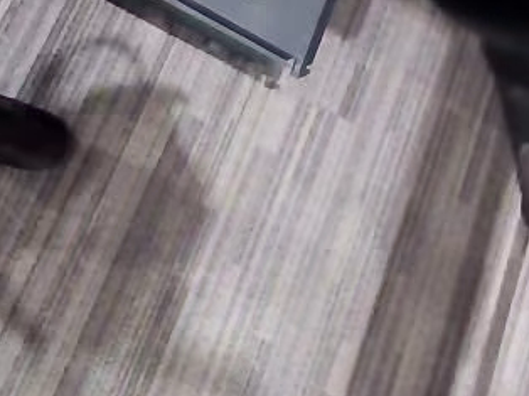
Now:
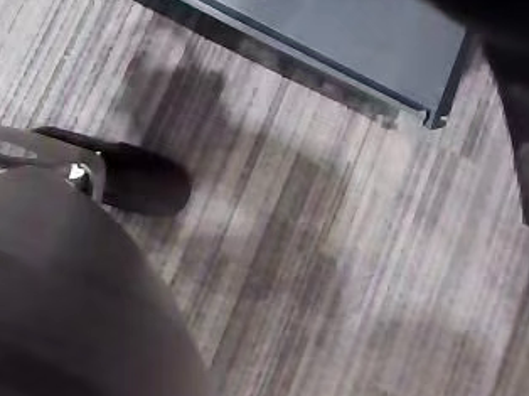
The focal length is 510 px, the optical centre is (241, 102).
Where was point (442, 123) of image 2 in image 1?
[307, 72]
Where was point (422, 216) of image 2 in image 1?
[301, 172]
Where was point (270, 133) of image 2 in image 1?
[154, 89]
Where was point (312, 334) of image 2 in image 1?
[192, 286]
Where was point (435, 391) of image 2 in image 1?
[312, 339]
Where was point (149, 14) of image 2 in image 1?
out of view
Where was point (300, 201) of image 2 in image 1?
[183, 156]
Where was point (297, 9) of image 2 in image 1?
out of view
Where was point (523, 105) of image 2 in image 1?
on the gripper
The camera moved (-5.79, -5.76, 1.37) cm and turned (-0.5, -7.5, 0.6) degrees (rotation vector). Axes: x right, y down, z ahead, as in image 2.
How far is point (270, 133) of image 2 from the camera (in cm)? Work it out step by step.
Match in image 1: (154, 89)
Lens distortion: small
Corrected for the turn = (154, 89) rotated by (0.5, 7.5, -0.6) degrees = (221, 85)
Shift in x = 221 - 270 = -49 px
Pixels from centre = 221 - 241 = -20 px
Depth = (focal length × move right - pixels from centre × move ahead) / shift = (510 × (-5.79) - (-20) × 1.37) / (-49) = (-2952.9 - (-27.4)) / (-49) = -2925.5 / (-49) = 59.7 cm
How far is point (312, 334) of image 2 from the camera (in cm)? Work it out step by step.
Match in image 1: (192, 286)
Lens distortion: small
Corrected for the turn = (192, 286) rotated by (0.5, 7.5, -0.6) degrees = (261, 280)
Shift in y = 280 - 334 = -54 px
Pixels from centre = 280 - 102 = 178 px
Depth = (focal length × move down - pixels from centre × move ahead) / shift = (510 × (-5.76) - 178 × 1.37) / (-54) = (-2937.6 - 243.86) / (-54) = -3181.46 / (-54) = 58.9 cm
